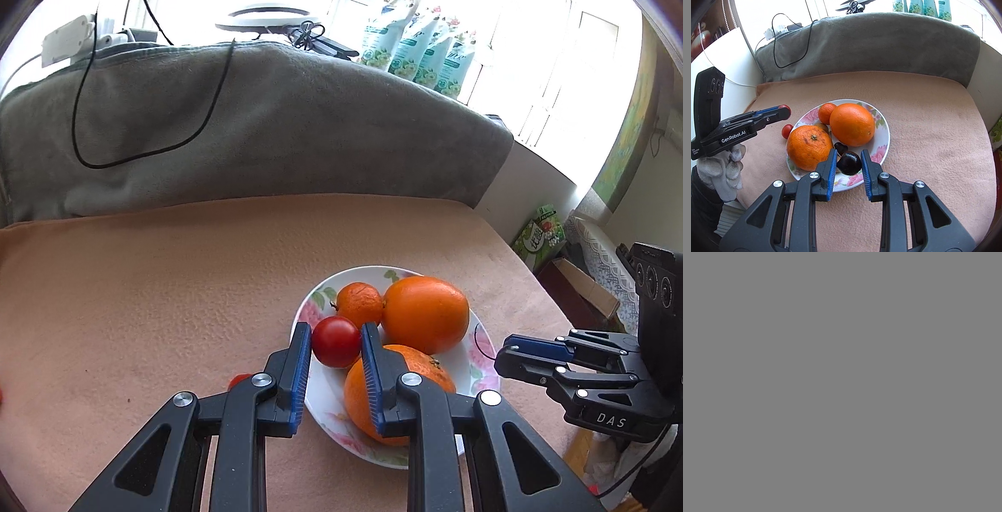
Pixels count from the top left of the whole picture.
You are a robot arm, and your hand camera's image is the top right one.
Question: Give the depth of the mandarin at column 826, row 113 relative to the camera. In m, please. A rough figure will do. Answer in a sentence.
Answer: The mandarin at column 826, row 113 appears at a camera distance of 0.21 m.

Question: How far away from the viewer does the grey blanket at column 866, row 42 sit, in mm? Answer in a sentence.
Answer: Seen from the camera, the grey blanket at column 866, row 42 lies at a depth of 251 mm.

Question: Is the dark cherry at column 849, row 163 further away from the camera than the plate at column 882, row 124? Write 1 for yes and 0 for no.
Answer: 0

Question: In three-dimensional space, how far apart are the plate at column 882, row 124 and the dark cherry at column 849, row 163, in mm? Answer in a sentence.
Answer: Taking depth into account, the plate at column 882, row 124 and the dark cherry at column 849, row 163 are 103 mm apart.

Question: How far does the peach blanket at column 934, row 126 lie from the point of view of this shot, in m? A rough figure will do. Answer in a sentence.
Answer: Measured from the camera, the peach blanket at column 934, row 126 is 0.19 m away.

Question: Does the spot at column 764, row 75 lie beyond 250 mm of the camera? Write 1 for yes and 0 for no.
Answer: 1

